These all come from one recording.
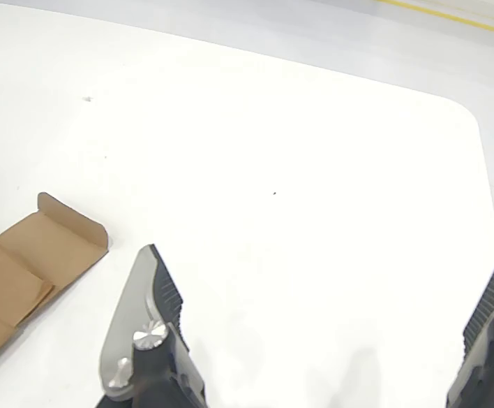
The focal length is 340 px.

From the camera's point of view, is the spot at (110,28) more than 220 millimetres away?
yes

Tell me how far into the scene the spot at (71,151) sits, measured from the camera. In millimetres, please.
Its depth is about 379 millimetres.

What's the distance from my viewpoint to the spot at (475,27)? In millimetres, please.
The spot at (475,27) sits about 2376 millimetres away.

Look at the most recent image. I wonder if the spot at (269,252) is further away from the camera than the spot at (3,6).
no

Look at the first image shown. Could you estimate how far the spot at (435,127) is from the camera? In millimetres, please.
About 407 millimetres.

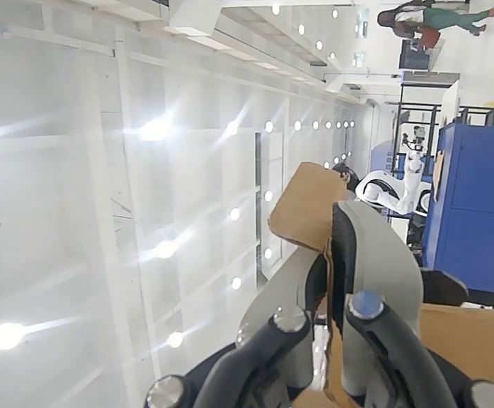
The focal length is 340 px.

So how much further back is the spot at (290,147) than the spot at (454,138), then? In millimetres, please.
I'd say 6894 millimetres.

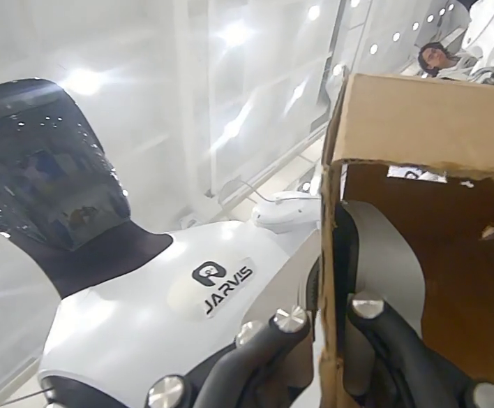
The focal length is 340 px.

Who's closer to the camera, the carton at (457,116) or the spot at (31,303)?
The carton at (457,116) is in front.

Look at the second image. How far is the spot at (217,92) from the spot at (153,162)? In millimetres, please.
Somewhere around 1930 millimetres.

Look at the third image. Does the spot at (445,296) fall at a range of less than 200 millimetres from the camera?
yes

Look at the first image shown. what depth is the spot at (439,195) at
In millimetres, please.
332 millimetres, roughly.

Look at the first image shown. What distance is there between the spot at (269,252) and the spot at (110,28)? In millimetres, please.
It's about 458 millimetres.

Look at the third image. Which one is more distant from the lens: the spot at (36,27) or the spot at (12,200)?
The spot at (36,27) is the more distant one.

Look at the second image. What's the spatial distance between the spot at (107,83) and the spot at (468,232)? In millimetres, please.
Approximately 4616 millimetres.

